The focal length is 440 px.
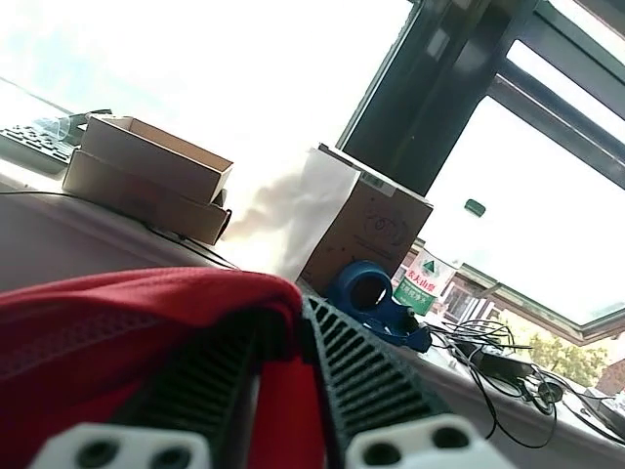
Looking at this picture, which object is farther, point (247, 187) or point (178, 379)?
point (247, 187)

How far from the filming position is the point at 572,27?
91.8cm

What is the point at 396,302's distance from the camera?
2.527 ft

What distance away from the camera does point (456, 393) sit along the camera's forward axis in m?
0.719

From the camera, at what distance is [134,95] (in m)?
0.929

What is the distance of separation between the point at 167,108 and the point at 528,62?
79.4 centimetres

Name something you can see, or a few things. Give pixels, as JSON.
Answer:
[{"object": "red shirt", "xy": [117, 322]}]

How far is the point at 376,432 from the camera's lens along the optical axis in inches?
3.04

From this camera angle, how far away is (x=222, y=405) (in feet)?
0.291

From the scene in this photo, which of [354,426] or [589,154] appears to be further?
[589,154]

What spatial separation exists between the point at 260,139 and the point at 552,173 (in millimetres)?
704

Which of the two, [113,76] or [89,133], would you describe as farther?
[113,76]

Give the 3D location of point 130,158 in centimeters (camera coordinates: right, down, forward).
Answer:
(-24.2, -9.5, 60.6)

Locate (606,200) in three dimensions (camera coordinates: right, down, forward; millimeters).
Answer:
(738, -69, 1101)

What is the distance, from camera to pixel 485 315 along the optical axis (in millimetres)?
1115

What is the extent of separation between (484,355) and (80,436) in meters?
0.843

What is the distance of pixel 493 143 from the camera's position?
103.9 centimetres

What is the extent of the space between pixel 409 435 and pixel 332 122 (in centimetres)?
94.8
